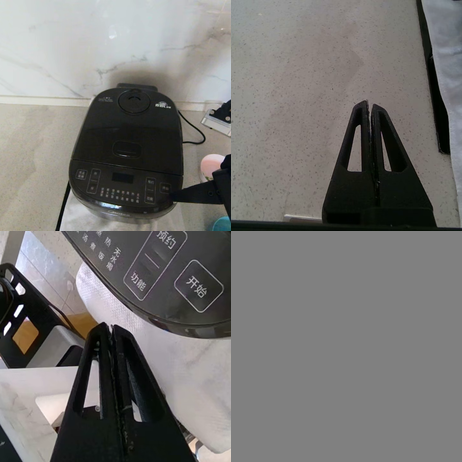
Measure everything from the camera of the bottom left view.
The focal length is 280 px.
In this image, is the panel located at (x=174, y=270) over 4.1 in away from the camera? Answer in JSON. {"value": true}
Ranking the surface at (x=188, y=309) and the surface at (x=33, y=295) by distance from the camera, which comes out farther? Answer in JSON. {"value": "surface at (x=33, y=295)"}
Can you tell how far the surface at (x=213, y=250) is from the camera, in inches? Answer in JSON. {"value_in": 5.2}
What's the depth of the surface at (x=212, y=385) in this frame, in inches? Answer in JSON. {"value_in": 13.9}
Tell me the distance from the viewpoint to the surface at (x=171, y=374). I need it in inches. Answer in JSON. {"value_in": 15.2}
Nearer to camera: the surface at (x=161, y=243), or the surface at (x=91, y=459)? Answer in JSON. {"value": "surface at (x=91, y=459)"}
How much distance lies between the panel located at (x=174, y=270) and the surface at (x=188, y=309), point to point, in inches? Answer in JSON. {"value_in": 0.8}
